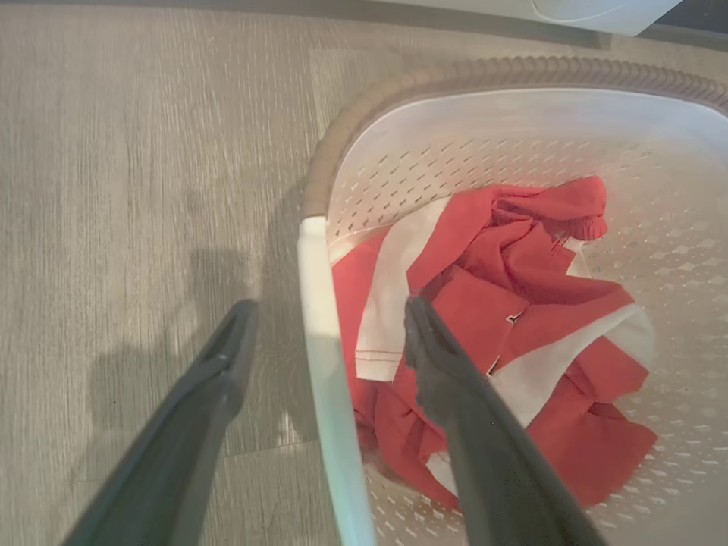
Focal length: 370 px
(1) Using depth, how far is the spot at pixel (436, 443) from the spot at pixel (525, 67)? Spell it out.
Solution: Two hundred four millimetres
(2) I want the depth gap: how far behind the spot at pixel (525, 67) is the spot at pixel (436, 443)? Spell it out.
Solution: Forty millimetres
(3) The spot at pixel (450, 29) and the spot at pixel (183, 263): which of them is farther from the lens?
Solution: The spot at pixel (450, 29)
(4) How far does the spot at pixel (585, 272) lie from the point of view of this shot? Spell it out.
Solution: Three hundred twenty-three millimetres
